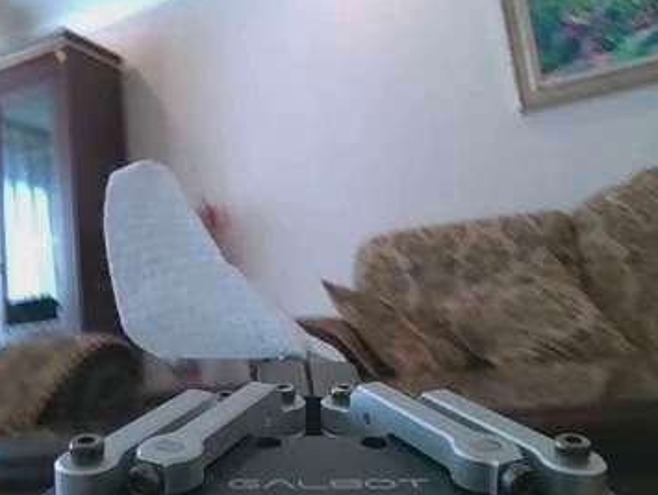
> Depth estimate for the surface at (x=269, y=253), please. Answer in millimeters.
About 3089 millimeters.
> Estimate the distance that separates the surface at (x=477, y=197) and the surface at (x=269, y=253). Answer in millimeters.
About 889 millimeters.
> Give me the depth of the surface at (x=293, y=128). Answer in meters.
About 3.103 meters.
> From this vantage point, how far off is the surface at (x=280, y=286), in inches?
About 118.6 inches.
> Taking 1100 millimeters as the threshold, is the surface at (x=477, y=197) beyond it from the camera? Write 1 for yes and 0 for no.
1
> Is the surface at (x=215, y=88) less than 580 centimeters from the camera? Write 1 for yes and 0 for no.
1
